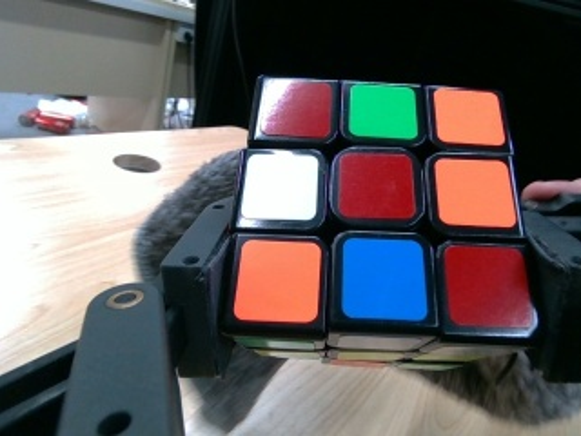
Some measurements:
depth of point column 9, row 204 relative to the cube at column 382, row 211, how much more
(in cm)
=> About 24.0 centimeters
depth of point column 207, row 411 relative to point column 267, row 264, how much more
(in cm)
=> About 12.3 centimeters
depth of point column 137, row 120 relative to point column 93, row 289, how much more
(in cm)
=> About 157.6 centimeters
